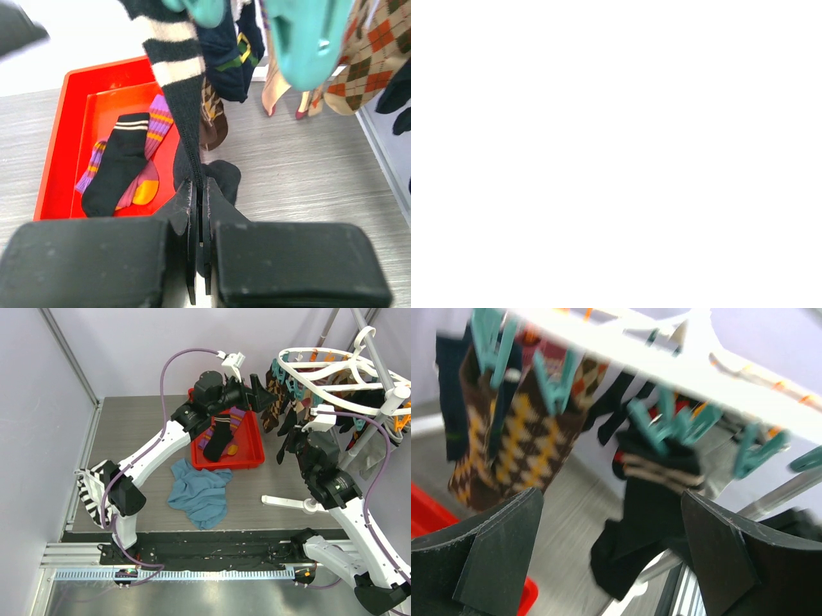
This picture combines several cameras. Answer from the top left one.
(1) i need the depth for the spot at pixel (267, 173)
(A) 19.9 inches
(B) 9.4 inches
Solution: A
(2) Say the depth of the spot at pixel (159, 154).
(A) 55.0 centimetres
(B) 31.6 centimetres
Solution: A
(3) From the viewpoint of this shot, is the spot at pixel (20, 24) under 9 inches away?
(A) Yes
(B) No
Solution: A
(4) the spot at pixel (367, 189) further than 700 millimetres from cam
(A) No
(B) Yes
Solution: A
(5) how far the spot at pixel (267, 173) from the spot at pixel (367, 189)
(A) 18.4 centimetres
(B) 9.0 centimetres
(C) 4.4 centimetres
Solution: A
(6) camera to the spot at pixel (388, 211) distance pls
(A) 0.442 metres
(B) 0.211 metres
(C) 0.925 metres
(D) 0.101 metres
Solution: A
